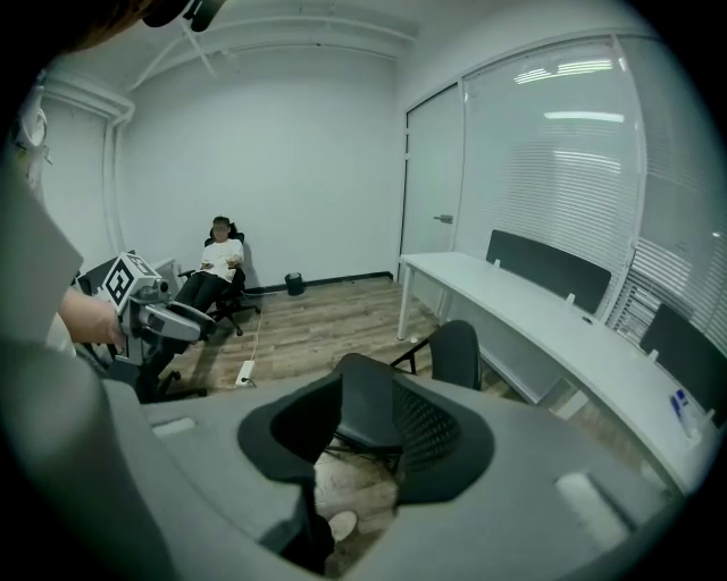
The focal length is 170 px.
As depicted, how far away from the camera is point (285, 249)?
2.05m

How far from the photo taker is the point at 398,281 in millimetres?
2541

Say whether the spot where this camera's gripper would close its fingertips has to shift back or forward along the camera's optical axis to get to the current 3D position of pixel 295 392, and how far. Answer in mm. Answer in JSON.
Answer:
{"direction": "back", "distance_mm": 28}

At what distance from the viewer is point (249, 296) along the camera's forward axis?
2.09m

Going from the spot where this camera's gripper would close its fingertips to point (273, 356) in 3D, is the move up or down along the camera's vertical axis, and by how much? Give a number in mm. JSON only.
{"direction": "down", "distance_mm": 491}

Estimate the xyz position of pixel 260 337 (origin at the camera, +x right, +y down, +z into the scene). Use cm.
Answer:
(-98.7, 44.2, 143.9)

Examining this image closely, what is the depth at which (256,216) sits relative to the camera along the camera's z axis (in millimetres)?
1761

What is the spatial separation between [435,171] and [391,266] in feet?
4.65

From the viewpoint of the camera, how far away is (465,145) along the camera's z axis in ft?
3.41

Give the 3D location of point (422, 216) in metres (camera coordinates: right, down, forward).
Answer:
(0.630, -0.838, 1.792)

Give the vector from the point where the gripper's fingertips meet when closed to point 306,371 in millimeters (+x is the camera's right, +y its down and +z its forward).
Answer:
(-434, 547, 1057)

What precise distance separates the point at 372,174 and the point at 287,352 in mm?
2238

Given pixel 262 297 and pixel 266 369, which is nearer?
pixel 266 369

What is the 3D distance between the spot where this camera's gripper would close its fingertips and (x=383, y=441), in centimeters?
59.5

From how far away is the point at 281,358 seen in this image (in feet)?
4.12

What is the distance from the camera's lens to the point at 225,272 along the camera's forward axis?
1354 mm

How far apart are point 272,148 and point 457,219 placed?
2130 millimetres

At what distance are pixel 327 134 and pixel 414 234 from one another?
1616 millimetres

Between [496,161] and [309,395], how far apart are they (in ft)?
5.07

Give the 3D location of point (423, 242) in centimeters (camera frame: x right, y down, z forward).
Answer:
(64.5, -54.7, 184.7)

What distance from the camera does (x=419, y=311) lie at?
1.88 m

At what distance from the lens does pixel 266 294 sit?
217.3cm

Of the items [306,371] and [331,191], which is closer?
[306,371]

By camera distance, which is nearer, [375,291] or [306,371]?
[306,371]

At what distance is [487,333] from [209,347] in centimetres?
246.4
